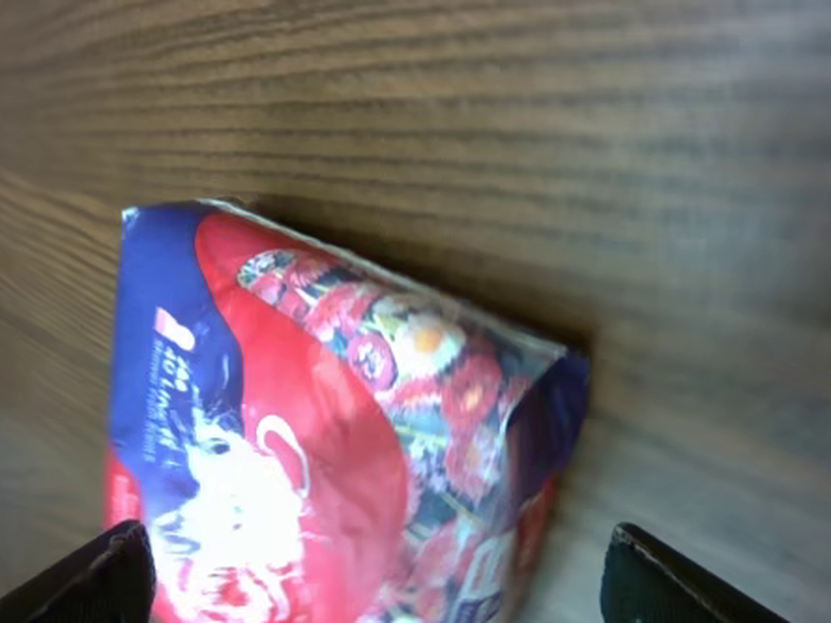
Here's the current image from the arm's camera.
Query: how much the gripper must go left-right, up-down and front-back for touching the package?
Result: left 6 millimetres, up 5 millimetres, forward 31 millimetres
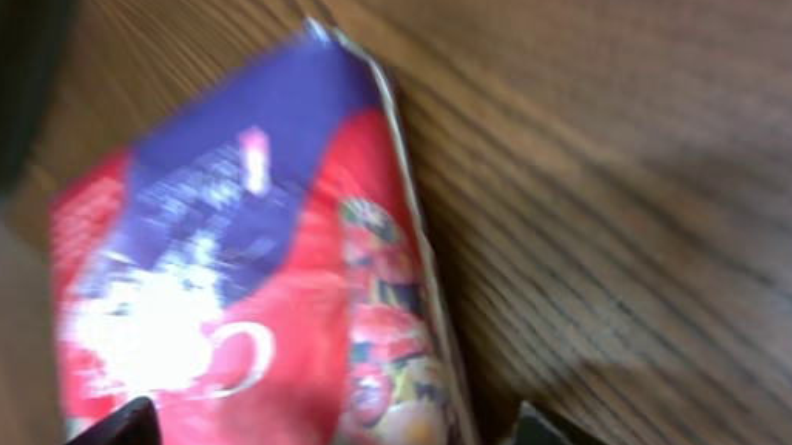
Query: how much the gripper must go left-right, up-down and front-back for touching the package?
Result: left 18 millimetres, up 11 millimetres, forward 23 millimetres
